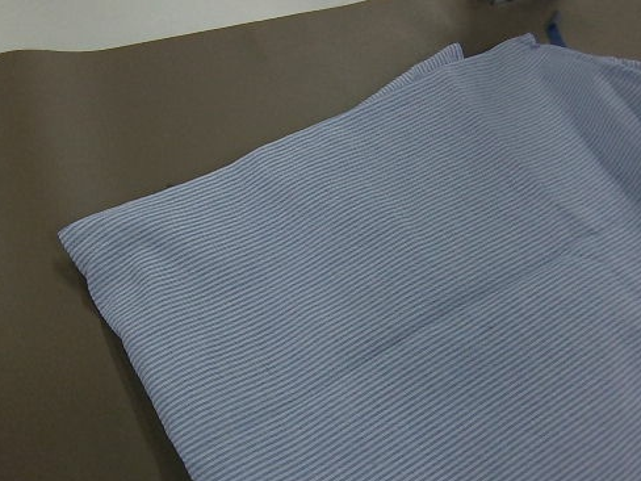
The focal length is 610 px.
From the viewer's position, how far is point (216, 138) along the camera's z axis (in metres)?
0.363

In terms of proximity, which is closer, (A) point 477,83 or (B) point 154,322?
(B) point 154,322

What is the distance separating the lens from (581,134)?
385mm

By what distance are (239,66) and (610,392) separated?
0.927 ft

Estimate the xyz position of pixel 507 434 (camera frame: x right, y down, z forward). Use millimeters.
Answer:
(86, 90, 284)

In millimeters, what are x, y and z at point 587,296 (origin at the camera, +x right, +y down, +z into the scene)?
(139, 29, 325)

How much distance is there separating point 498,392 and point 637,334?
0.268 feet

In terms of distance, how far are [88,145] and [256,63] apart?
119mm

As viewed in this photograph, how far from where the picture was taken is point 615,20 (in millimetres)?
451

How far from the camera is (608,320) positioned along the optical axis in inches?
12.55

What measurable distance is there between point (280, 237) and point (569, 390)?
0.164m

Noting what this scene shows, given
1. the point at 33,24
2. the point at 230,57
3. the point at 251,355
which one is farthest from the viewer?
the point at 33,24

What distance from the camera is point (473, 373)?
298 millimetres

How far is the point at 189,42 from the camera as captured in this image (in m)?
0.402

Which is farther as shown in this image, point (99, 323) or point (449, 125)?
point (449, 125)

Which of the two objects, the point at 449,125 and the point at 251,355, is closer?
the point at 251,355

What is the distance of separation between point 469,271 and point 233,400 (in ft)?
0.464

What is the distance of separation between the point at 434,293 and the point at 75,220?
196 millimetres

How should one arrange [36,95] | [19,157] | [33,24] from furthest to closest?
[33,24]
[36,95]
[19,157]

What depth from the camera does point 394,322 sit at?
1.013 feet

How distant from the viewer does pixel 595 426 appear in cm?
28.9

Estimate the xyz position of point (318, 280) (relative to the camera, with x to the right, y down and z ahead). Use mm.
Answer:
(-1, 21, 318)

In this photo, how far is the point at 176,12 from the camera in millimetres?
570
